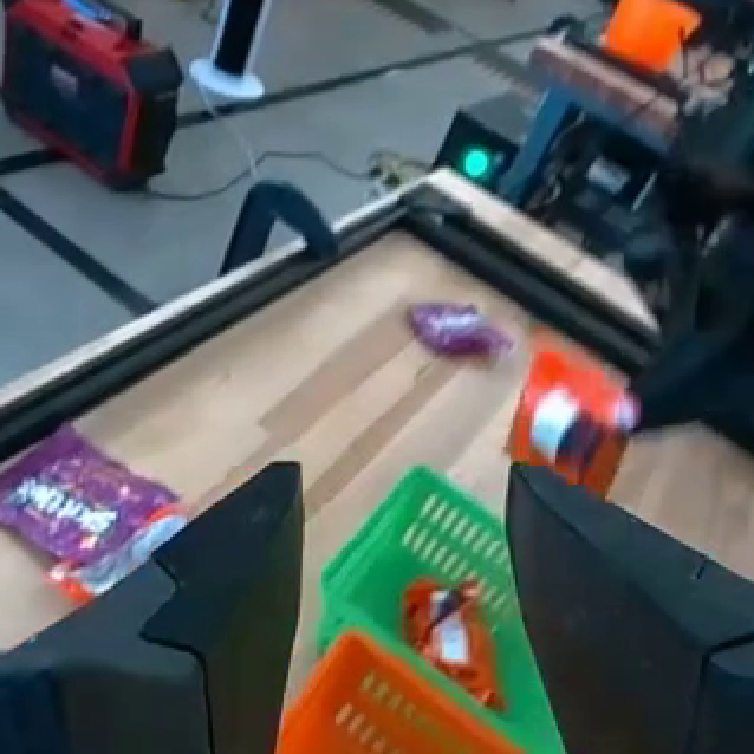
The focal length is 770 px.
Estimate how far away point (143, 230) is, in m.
2.12
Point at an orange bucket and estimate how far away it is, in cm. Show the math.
Location: (653, 22)
Edge pixels: (614, 12), (683, 47)
Size in pixels = sqrt((683 - 614)^2 + (47 - 12)^2) = 77 px
Physical size ≈ 18.0 cm
Distance from the camera = focal length * physical size / size in pixels = 770 * 18.0 / 77 = 180.0 cm
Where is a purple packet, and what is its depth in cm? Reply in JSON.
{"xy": [69, 499], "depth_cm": 39.9}
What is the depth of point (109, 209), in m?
2.14
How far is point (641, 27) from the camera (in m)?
1.73
